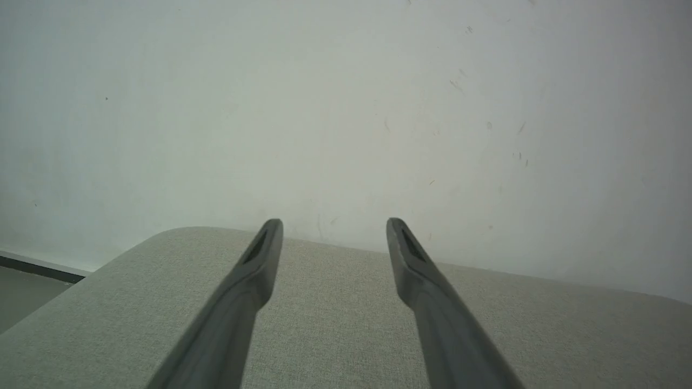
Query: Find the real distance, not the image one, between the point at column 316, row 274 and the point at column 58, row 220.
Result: ~88.2 centimetres.
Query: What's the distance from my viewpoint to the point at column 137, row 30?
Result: ~55.2 centimetres.
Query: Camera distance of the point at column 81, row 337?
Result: ~26.0 centimetres.
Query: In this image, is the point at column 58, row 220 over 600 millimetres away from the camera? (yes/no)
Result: Yes.
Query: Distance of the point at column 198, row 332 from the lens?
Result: ~6.1 centimetres.
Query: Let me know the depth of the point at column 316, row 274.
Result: ~39.4 centimetres.
